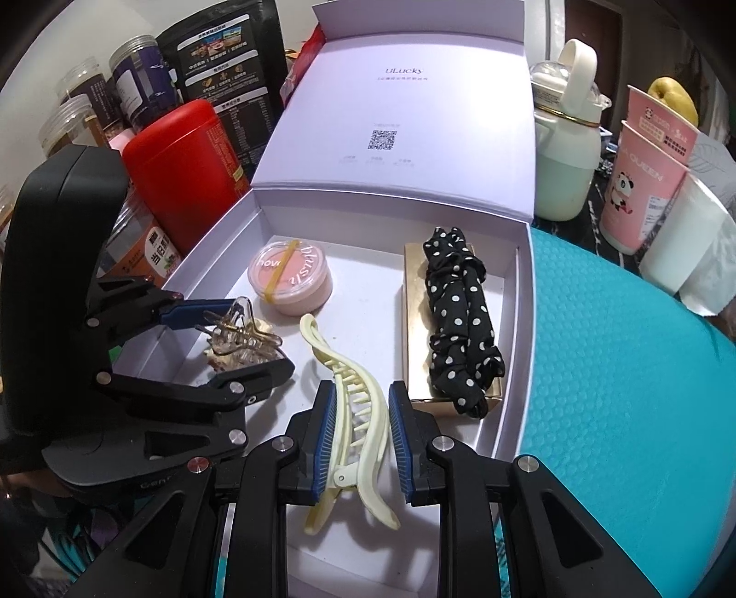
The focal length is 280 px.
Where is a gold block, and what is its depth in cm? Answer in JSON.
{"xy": [417, 318], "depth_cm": 14.2}
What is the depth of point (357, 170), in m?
0.184
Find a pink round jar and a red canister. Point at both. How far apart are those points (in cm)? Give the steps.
Pink round jar: pixel (302, 289), depth ~ 17.6 cm
Red canister: pixel (182, 164), depth ~ 17.5 cm
Difference in the image plane ~ 15.4 cm
Depth difference = 17.6 - 17.5 = 0.1 cm
Distance = sqrt(difference in the image plane**2 + depth difference**2) = sqrt(15.4**2 + 0.1**2) = 15.4 cm
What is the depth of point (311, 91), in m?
0.206
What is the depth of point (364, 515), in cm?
12.3
